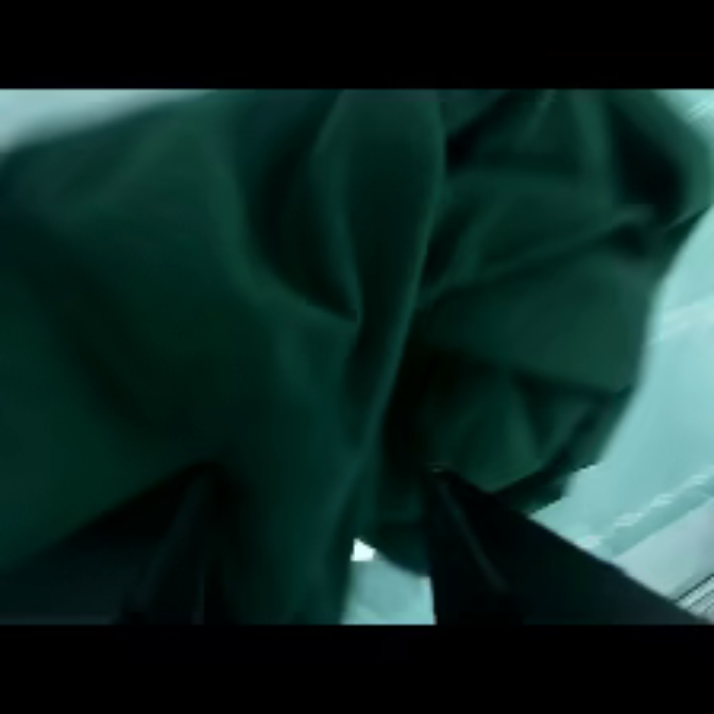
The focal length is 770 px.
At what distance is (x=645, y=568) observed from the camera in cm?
45.8

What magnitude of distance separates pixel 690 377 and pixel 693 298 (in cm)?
4.8

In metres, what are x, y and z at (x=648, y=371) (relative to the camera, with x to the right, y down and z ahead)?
(0.180, 0.001, 0.435)

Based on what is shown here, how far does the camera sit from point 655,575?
0.46m

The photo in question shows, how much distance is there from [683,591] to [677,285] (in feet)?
0.64

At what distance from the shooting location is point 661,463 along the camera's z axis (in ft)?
1.49

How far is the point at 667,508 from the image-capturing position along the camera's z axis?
46.3cm

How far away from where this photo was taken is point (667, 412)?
45.0 centimetres

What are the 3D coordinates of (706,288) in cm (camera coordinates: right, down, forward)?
(22.3, -4.9, 45.8)

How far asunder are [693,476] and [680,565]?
57mm

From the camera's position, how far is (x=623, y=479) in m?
0.43

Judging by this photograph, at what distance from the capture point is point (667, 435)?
453 millimetres

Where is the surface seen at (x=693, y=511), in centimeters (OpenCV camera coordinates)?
(22.6, 8.9, 48.0)

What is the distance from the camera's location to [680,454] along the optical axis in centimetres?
46.3

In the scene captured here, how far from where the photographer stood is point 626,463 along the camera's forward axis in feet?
1.42
